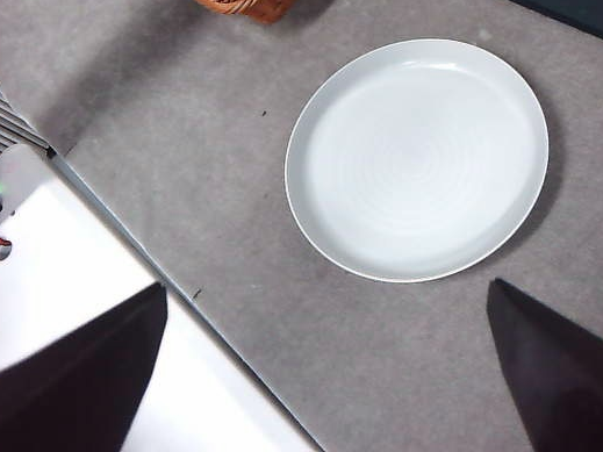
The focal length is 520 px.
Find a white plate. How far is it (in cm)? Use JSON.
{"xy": [417, 158], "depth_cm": 37.9}
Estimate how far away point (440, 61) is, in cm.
39.8
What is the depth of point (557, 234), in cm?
32.9
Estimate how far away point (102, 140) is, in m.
0.51
